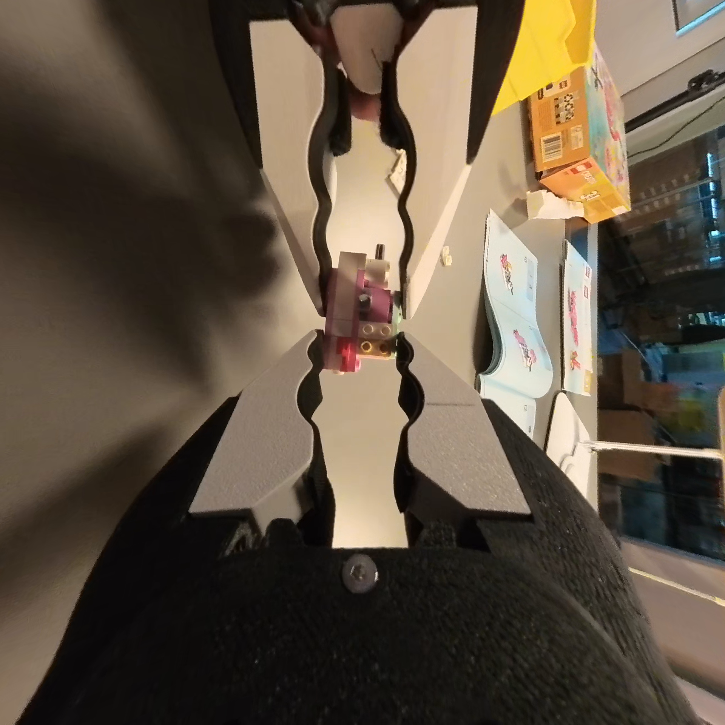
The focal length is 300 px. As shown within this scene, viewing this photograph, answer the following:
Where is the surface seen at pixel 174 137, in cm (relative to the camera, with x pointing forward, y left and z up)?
(14.4, 8.9, 10.6)

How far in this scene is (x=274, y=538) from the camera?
58 millimetres

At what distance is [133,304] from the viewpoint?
13.0 cm

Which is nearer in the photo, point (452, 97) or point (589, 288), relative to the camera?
point (452, 97)

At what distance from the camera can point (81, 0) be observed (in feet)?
0.41

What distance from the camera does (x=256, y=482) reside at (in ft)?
0.23

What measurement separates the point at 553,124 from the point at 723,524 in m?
4.50

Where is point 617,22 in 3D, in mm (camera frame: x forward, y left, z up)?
(2176, -1822, 2430)

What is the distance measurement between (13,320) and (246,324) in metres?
0.08

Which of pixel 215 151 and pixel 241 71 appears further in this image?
pixel 215 151

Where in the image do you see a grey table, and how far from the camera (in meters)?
(470,249), 0.306 meters

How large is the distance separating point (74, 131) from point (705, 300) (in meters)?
4.30

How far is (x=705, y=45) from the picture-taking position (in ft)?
7.27

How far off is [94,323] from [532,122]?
52.7 cm

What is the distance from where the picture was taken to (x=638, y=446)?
39.5 cm

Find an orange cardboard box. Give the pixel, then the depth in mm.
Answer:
(568, 117), 383 mm

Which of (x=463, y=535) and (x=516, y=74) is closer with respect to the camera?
(x=463, y=535)

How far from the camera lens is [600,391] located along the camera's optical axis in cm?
252.9

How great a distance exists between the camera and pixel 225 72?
10.5 cm

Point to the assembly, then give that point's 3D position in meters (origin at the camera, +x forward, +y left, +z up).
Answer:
[344, 297], at (0.143, 0.008, 0.031)
